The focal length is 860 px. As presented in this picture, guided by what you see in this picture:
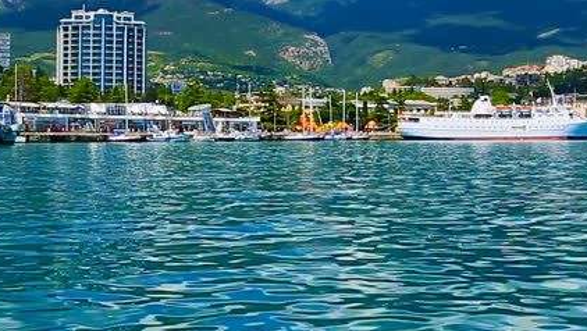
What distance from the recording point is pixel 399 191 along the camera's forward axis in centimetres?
3123

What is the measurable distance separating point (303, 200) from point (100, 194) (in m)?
8.15

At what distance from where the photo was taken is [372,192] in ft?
101

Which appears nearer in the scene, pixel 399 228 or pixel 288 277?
pixel 288 277

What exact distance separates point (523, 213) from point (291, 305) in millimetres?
13333

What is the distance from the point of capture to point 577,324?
9.81m

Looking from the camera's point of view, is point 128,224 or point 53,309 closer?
point 53,309

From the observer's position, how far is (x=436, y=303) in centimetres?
1099

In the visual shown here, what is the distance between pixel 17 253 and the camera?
15.8 m

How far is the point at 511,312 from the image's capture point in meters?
10.4

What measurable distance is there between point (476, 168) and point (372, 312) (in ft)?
132

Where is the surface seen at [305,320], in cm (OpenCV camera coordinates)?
(14, 178, 1008)

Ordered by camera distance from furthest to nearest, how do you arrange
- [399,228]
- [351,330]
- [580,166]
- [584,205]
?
[580,166], [584,205], [399,228], [351,330]

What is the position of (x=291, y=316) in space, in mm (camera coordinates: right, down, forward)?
(-22, 1768, 10301)

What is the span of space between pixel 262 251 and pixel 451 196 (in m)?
13.8

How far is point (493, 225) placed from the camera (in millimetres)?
19894

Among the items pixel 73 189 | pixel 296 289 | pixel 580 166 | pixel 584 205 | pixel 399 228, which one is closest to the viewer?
pixel 296 289

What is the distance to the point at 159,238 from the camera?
59.2ft

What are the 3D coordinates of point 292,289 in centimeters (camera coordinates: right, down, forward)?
(-1, 171, 1203)

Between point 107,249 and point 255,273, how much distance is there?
13.1ft

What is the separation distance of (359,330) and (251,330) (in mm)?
1185

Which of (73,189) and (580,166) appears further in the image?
(580,166)

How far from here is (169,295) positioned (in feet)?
38.3
